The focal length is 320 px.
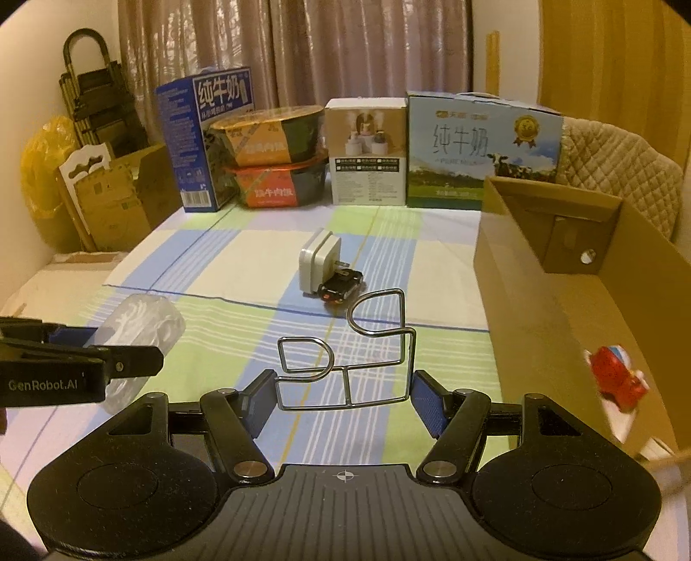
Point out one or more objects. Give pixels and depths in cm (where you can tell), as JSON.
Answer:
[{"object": "open cardboard box", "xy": [562, 311], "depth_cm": 15.6}, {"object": "red toy", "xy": [618, 380]}, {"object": "bent wire stand", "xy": [346, 385]}]

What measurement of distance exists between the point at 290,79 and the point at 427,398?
1506 millimetres

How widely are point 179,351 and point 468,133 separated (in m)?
0.518

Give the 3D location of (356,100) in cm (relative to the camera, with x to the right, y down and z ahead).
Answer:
(2.5, -34.2, 48.5)

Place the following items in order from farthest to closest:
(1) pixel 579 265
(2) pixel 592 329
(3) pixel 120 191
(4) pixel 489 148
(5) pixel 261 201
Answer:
(3) pixel 120 191, (5) pixel 261 201, (4) pixel 489 148, (1) pixel 579 265, (2) pixel 592 329

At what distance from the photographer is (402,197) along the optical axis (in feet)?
1.788

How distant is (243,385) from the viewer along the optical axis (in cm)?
29.5

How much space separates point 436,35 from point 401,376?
145.9 centimetres

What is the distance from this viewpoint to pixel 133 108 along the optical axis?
1422 mm

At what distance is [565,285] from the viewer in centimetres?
36.2

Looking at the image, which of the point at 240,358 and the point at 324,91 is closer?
the point at 240,358

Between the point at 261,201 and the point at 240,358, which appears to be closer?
the point at 240,358

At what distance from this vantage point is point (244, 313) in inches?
14.64

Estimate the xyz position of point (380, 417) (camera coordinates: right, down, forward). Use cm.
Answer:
(3.2, 10.0, 26.1)

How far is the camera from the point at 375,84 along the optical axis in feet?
3.928

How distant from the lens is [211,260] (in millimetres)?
467

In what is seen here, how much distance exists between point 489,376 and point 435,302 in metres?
0.114

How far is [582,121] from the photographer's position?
0.455m
